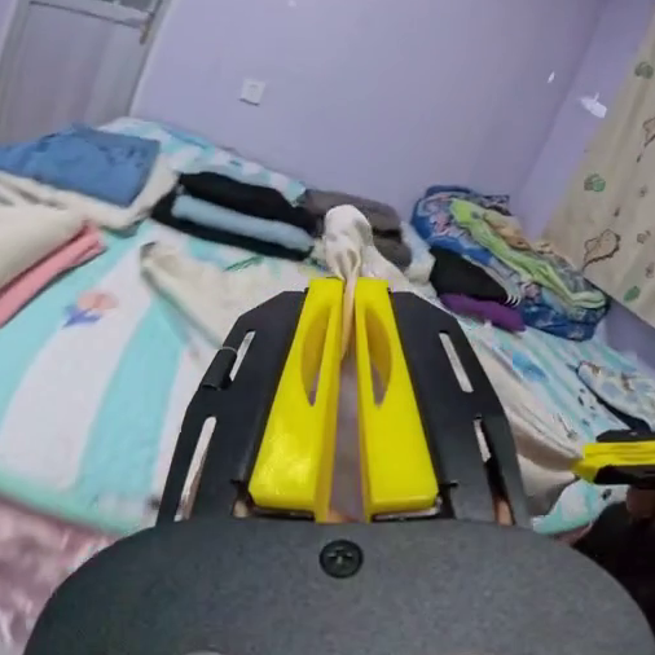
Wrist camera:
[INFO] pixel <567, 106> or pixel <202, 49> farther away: pixel <567, 106>
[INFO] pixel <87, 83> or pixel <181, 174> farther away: pixel <87, 83>
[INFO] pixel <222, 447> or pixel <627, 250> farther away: pixel <627, 250>
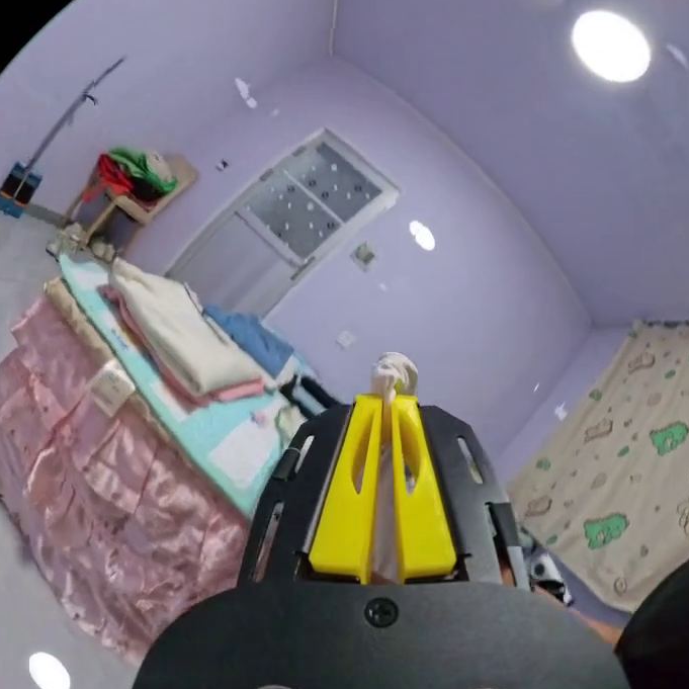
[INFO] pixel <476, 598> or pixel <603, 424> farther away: pixel <603, 424>
